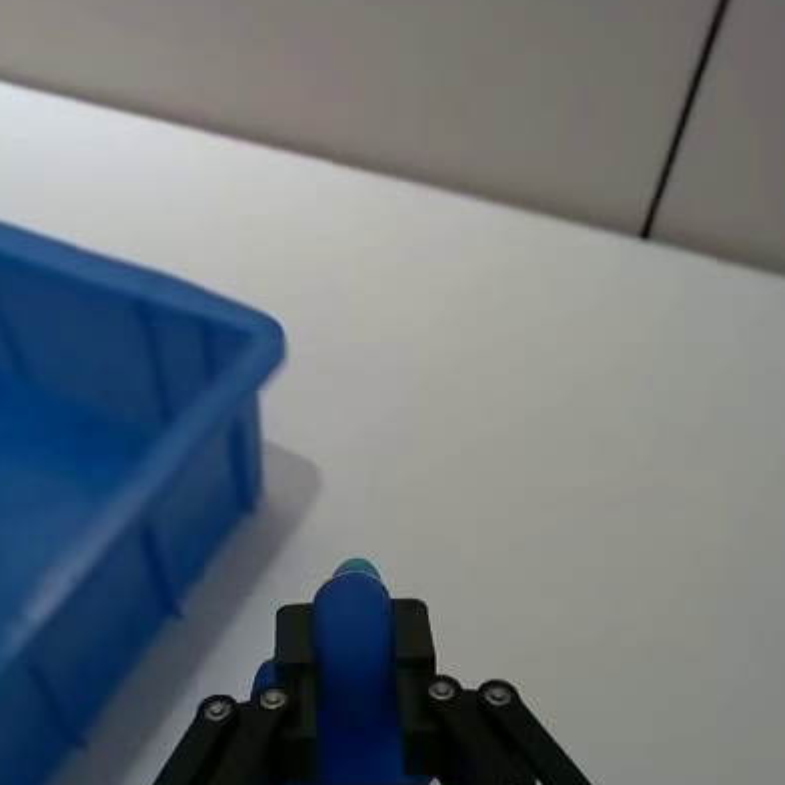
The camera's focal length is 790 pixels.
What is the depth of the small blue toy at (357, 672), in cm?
15.6
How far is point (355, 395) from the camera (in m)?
0.327
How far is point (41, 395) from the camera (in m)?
0.317
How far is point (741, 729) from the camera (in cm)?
23.0
